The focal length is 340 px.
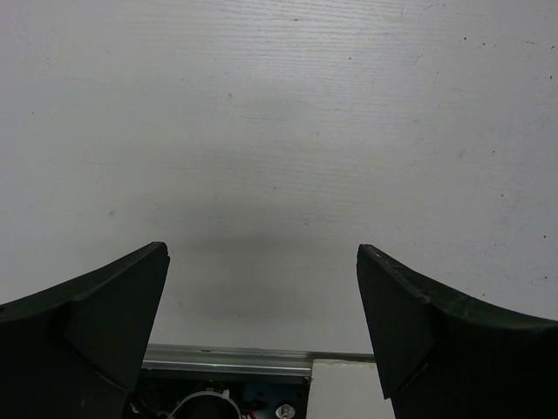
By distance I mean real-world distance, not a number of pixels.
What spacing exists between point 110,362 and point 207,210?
0.20 metres

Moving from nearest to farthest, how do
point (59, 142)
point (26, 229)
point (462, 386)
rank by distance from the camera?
point (462, 386), point (59, 142), point (26, 229)

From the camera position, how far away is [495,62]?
0.26 meters

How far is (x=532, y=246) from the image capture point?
308 mm

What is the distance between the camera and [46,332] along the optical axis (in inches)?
2.79

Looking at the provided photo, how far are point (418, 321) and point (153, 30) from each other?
270 millimetres

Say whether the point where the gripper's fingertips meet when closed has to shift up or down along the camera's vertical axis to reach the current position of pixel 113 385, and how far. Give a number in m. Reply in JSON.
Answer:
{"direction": "down", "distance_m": 0.035}

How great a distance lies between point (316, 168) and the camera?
288 millimetres

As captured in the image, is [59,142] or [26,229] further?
[26,229]

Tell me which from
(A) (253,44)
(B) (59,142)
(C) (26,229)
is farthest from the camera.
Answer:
(C) (26,229)

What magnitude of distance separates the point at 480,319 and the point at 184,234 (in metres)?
0.27

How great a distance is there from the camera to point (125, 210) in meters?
0.30

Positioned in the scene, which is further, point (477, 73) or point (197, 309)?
point (197, 309)

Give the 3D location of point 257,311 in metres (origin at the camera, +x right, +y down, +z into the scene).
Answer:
(-0.014, 0.094, 0.327)

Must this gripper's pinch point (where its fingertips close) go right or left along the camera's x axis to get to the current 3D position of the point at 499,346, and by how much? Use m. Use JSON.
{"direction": "right", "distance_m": 0.043}

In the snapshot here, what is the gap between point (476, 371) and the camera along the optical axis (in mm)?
63

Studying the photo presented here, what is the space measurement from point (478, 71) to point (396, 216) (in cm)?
13.1

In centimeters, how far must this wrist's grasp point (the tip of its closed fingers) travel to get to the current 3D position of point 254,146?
15.2

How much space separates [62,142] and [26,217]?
79 millimetres

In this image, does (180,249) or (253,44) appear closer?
(253,44)

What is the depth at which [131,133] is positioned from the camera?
0.918 feet

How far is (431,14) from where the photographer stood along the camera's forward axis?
254mm

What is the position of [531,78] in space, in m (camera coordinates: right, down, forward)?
(0.204, -0.106, 0.266)

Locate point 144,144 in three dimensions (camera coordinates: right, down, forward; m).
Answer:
(-0.106, -0.057, 0.282)

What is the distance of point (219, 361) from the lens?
34.6 centimetres

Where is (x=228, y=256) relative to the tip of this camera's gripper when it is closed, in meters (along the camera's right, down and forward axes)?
(-0.034, 0.022, 0.161)

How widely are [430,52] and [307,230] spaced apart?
0.563 feet
